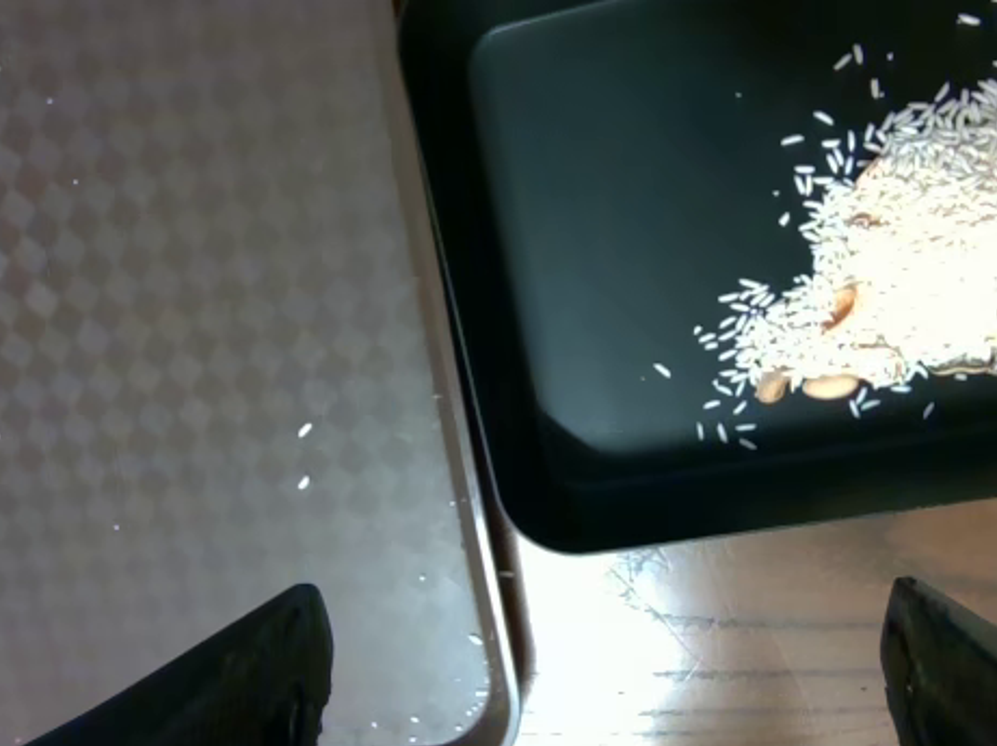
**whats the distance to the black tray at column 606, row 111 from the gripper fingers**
Approx. 0.193 metres.

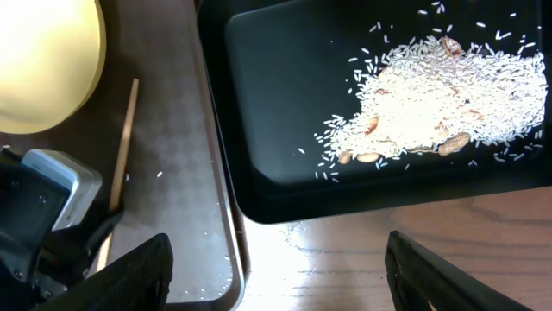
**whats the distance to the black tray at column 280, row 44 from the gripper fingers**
Approx. 0.194 metres.

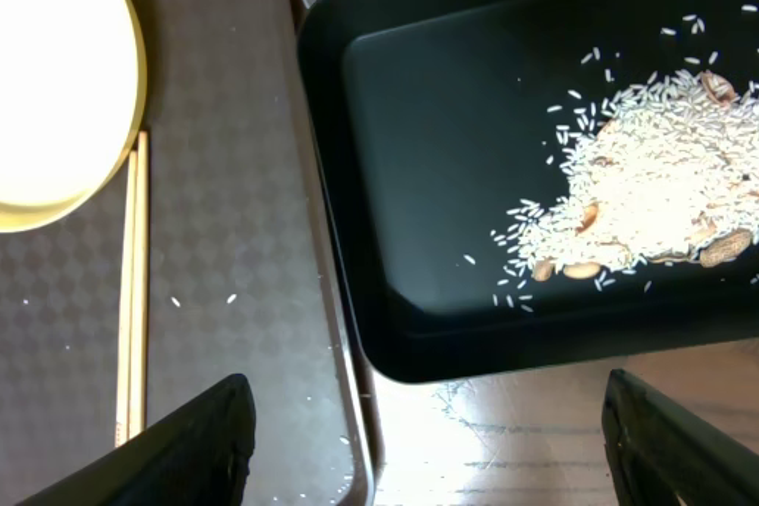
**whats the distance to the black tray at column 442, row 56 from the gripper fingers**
Approx. 0.198 metres.

